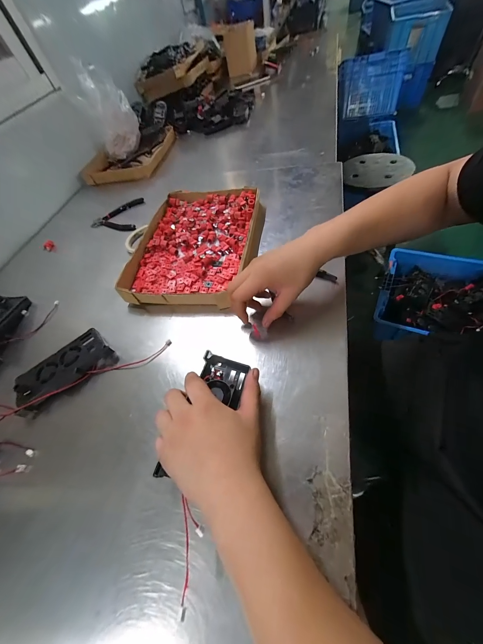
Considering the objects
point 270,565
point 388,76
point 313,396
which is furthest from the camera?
point 388,76

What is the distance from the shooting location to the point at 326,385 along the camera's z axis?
325 mm

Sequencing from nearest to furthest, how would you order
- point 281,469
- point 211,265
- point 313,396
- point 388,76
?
point 281,469 → point 313,396 → point 211,265 → point 388,76

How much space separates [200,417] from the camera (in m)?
0.26

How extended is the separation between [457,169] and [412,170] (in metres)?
0.90

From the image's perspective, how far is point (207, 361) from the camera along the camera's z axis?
338 millimetres

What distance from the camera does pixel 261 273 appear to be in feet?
1.05

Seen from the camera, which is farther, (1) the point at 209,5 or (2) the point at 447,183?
(1) the point at 209,5

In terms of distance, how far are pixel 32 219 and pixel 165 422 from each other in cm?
147.1

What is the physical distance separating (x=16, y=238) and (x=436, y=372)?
1738 millimetres

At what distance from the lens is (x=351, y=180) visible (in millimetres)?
1073

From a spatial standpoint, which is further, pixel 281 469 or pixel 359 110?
pixel 359 110

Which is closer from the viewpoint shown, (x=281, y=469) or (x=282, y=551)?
(x=282, y=551)

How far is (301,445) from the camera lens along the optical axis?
29.1 cm

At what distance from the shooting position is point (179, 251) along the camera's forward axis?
1.711ft

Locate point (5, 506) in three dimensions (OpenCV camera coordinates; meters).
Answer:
(-0.348, 0.272, 0.366)

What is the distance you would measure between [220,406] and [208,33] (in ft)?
5.84

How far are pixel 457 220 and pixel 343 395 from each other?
31.0 cm

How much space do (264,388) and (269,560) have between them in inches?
6.70

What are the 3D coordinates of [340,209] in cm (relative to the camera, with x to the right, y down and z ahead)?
(21.0, -24.0, 52.7)

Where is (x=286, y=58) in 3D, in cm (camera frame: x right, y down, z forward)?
(24.5, -142.3, 134.3)

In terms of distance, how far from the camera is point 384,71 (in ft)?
4.94

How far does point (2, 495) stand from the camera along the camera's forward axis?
1.217ft
